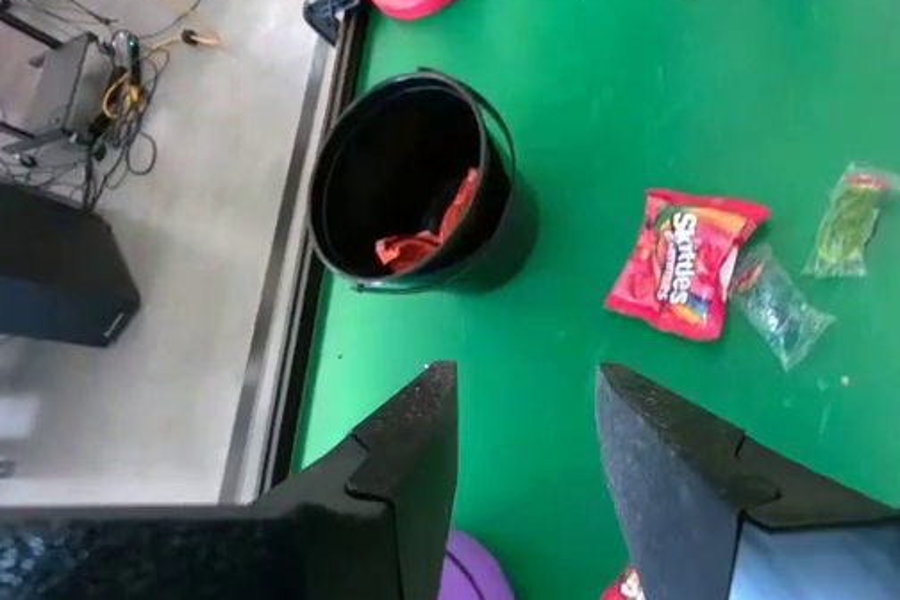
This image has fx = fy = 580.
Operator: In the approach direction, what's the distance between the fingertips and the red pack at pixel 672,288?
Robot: Roughly 25.2 cm.
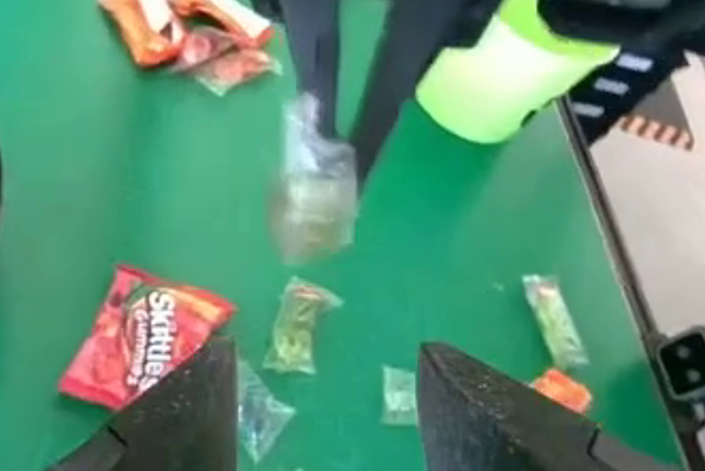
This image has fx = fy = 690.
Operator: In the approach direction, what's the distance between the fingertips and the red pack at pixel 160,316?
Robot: Roughly 27.0 cm.
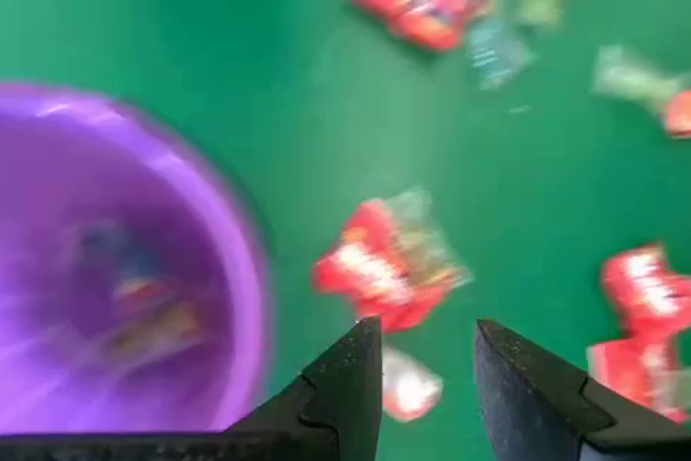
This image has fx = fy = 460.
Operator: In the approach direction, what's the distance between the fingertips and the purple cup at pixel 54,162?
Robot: Roughly 9.7 cm.
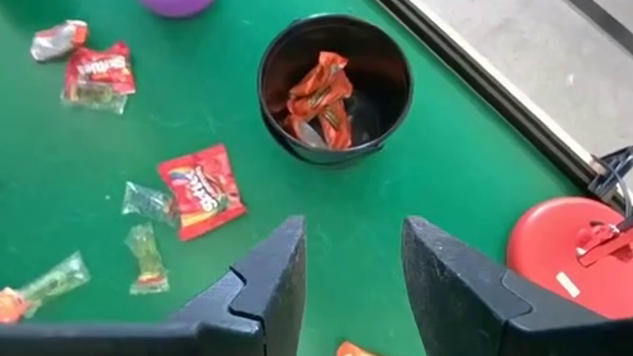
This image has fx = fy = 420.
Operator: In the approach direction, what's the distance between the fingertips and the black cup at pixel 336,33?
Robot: Roughly 35.2 cm.
